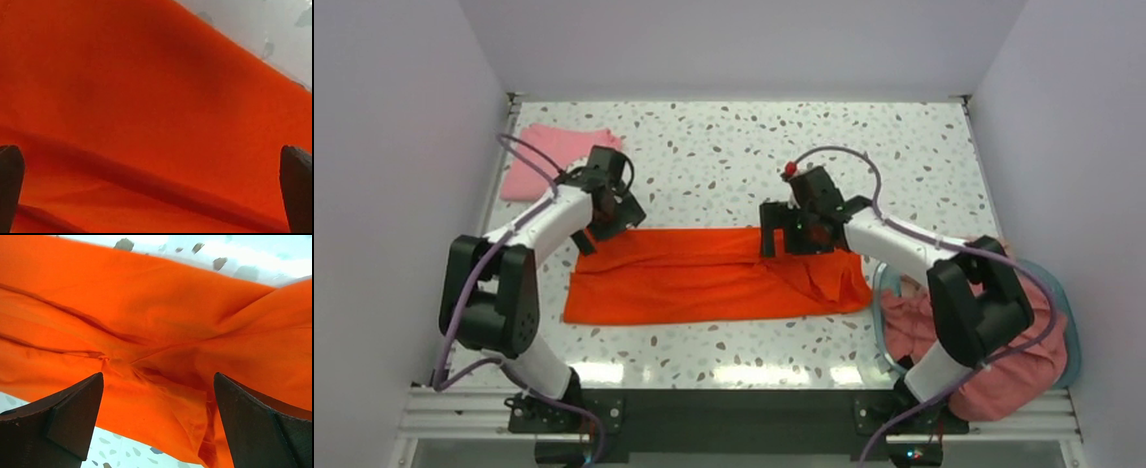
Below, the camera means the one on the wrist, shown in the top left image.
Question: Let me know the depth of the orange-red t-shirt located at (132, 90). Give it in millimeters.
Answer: ~184 mm.

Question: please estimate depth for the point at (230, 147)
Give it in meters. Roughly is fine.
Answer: ~0.20 m.

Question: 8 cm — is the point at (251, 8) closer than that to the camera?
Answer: No.

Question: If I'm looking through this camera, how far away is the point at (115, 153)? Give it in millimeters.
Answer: ~196 mm.

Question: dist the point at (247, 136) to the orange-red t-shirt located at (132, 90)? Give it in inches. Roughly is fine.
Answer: ~2 in.

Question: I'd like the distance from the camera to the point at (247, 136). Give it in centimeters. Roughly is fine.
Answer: ~20 cm.

